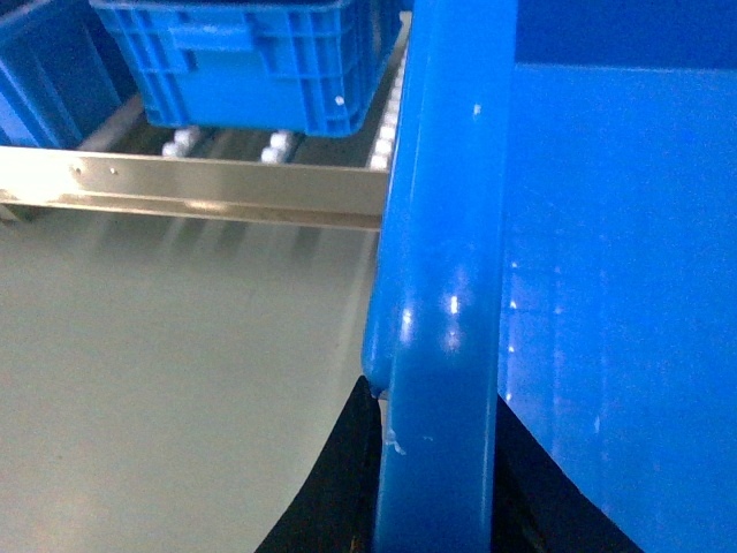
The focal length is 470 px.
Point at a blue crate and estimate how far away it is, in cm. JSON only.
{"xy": [282, 63], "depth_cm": 56.0}
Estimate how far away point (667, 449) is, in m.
0.210
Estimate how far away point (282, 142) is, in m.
0.641
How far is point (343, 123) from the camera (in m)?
0.617
